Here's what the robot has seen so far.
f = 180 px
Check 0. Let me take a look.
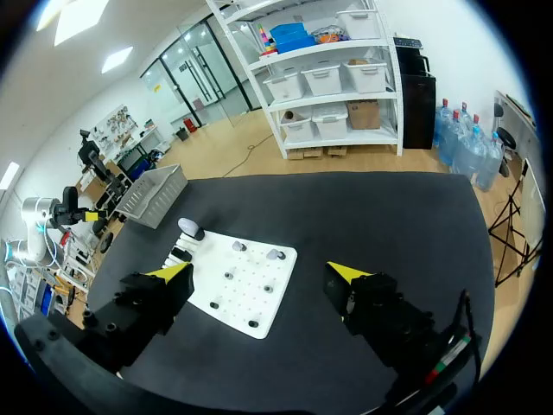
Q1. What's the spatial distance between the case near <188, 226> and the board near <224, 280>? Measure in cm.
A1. Roughly 14 centimeters in a straight line.

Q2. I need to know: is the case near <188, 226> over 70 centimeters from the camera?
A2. No

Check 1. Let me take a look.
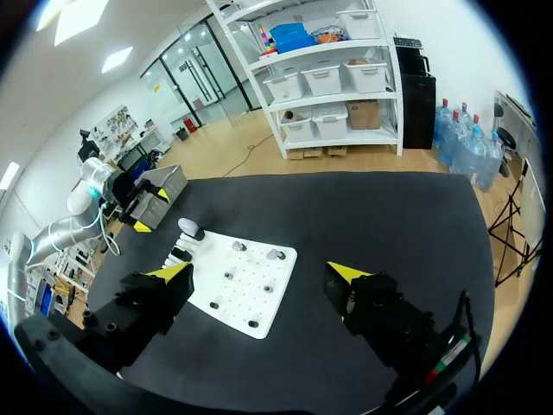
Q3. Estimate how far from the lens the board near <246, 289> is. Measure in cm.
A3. 27 centimeters or so.

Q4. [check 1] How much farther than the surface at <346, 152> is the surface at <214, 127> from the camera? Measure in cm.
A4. Just about 221 centimeters.

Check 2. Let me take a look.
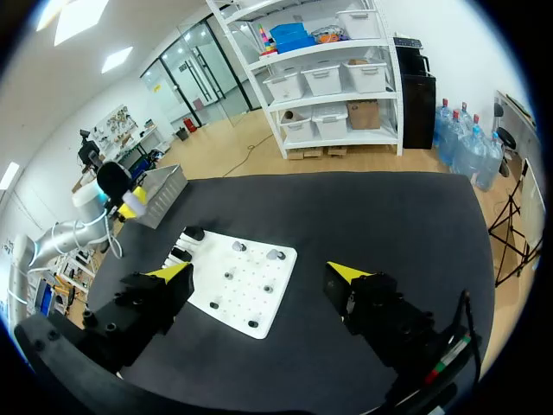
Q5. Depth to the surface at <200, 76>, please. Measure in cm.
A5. It's 317 centimeters away.

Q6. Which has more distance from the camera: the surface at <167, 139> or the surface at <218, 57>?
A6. the surface at <167, 139>

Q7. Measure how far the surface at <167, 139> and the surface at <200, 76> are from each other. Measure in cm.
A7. It comes to 211 centimeters.

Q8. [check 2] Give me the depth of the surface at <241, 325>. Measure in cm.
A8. Maybe 23 centimeters.

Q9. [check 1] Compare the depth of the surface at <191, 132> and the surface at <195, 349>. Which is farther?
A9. The surface at <191, 132> is farther.

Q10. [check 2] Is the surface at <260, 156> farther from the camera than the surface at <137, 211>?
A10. Yes

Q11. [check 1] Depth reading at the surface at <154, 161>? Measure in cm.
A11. I'd say 380 centimeters.

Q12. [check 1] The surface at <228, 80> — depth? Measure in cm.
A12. 305 centimeters.

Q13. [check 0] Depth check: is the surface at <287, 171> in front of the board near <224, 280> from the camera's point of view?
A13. No

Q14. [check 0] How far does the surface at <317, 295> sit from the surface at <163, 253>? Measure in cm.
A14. Somewhere around 39 centimeters.

